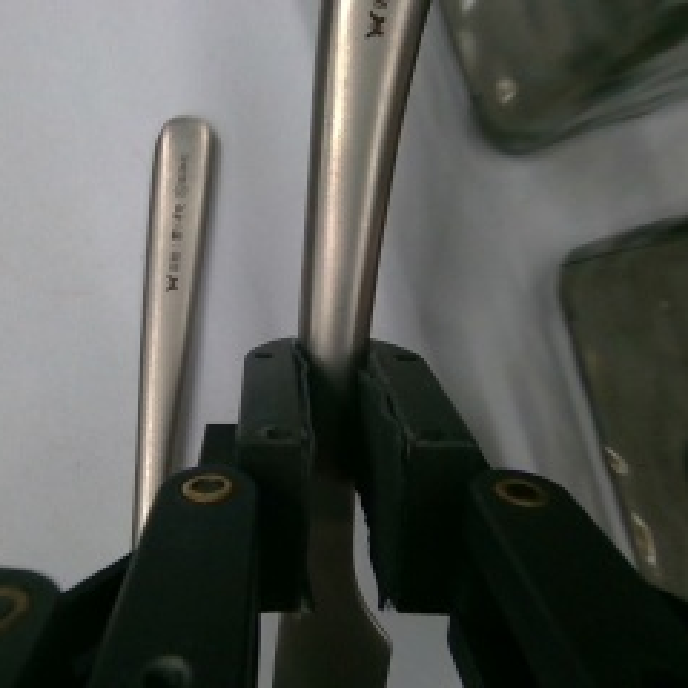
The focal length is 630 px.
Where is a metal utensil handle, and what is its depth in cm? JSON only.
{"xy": [184, 161], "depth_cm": 13.5}
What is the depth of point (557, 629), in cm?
5.0
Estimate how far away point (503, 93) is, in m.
0.12
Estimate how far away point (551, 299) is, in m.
0.14
